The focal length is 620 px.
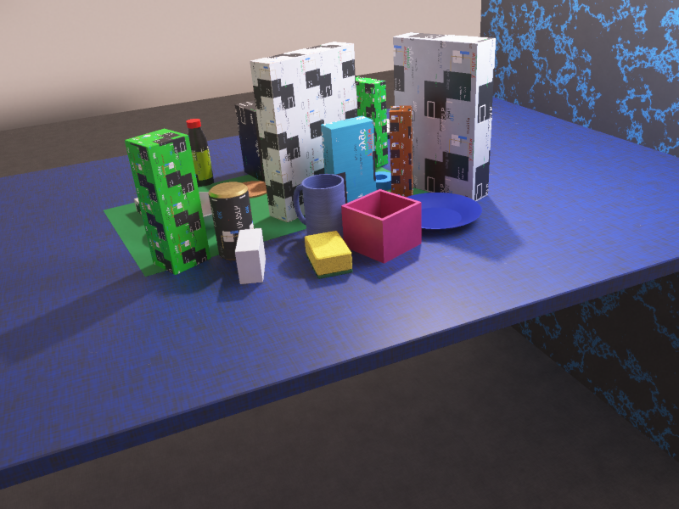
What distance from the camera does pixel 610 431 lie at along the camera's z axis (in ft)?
5.536

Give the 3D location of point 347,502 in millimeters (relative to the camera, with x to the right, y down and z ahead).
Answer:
(20, 614, 1535)

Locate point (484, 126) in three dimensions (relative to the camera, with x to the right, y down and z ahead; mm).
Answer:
(272, -240, 1167)

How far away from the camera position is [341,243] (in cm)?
101.8

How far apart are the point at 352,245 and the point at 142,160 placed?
369mm

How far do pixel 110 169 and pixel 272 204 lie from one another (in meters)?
0.578

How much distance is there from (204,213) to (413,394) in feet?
3.117

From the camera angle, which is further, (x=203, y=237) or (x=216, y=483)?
(x=216, y=483)

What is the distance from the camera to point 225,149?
5.369 feet

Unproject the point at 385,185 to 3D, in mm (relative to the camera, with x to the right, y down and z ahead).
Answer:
(97, -145, 1302)

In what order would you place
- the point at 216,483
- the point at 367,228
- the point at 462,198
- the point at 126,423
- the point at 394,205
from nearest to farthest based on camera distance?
the point at 126,423 < the point at 367,228 < the point at 394,205 < the point at 462,198 < the point at 216,483

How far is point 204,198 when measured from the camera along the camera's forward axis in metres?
1.242

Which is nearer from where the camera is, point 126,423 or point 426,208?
point 126,423

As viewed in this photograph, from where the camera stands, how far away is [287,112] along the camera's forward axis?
1.114 meters

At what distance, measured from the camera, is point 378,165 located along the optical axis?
4.709ft

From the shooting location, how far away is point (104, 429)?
28.15 inches

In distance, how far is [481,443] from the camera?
1680mm

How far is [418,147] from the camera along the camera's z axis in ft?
4.126

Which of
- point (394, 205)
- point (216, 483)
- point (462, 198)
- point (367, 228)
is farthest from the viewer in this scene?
point (216, 483)

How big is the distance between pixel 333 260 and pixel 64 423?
446mm

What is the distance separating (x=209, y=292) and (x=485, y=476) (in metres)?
0.974

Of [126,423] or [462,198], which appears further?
[462,198]

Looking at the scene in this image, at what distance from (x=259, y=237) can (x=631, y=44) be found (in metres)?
0.998
